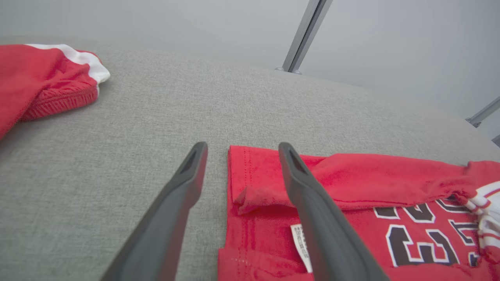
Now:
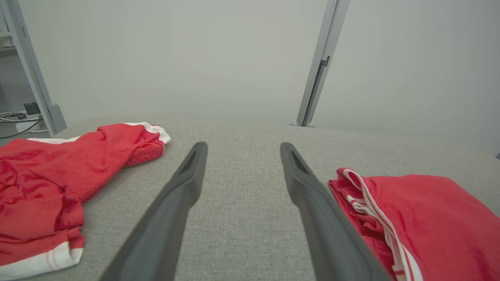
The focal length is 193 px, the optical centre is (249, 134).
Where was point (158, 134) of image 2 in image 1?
[86, 66]
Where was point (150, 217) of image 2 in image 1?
on the gripper
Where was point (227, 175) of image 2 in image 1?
[198, 137]
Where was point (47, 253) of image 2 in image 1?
out of view
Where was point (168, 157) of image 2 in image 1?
[105, 105]
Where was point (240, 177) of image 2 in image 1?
[217, 141]
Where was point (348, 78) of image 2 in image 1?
[349, 19]
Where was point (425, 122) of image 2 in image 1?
[411, 82]
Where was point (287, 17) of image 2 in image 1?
out of view
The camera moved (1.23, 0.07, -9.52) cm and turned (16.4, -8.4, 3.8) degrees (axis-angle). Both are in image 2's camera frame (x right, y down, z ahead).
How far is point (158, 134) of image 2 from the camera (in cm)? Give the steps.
In image 1: (86, 66)
Lens distortion: too large to triangulate
Estimated depth ≈ 31.6 cm
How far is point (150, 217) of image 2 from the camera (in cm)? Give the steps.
In image 1: it moves with the camera, so can't triangulate
Estimated depth ≈ 6.4 cm
